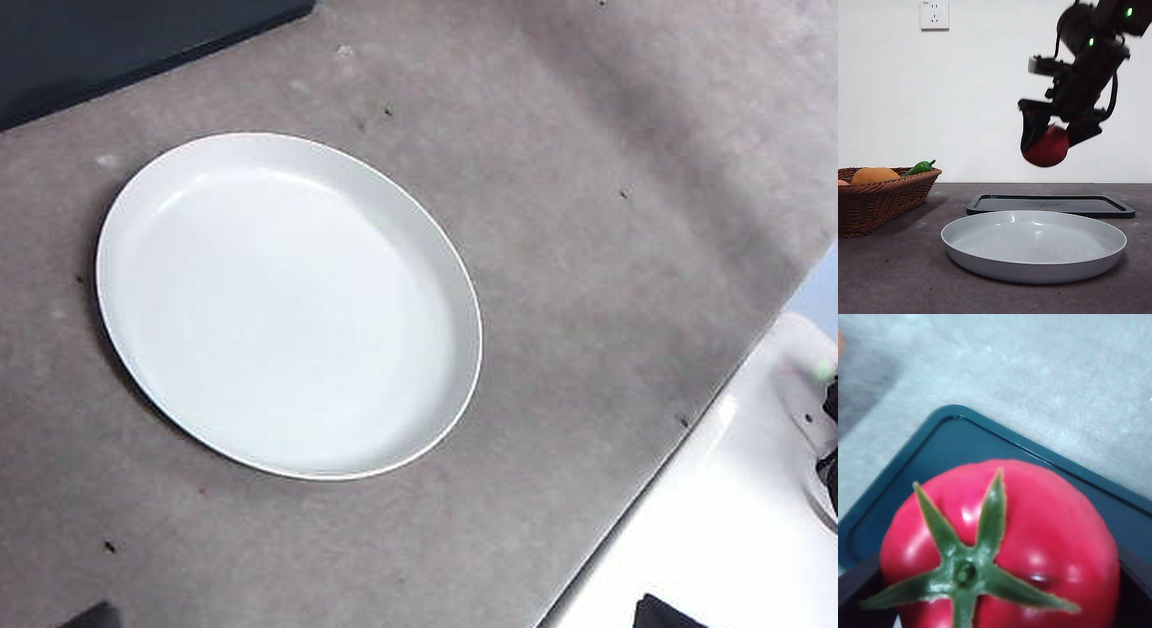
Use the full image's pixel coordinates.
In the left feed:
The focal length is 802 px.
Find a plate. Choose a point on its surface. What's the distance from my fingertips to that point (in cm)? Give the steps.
Where the fingertips would meet: pixel (387, 619), depth ≈ 12.3 cm
Plate: pixel (288, 302), depth ≈ 39.2 cm
Forward = object depth - fingertip depth = 39.2 - 12.3 = 26.9 cm
Right of the fingertips ≈ -4.6 cm
Down from the fingertips ≈ -9.0 cm
Distance = √(forward² + right² + down²) = √(26.9² + (-4.6)² + (-9.0)²) = 28.7 cm
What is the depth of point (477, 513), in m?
0.39
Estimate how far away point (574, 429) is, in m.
0.43
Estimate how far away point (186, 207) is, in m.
0.39
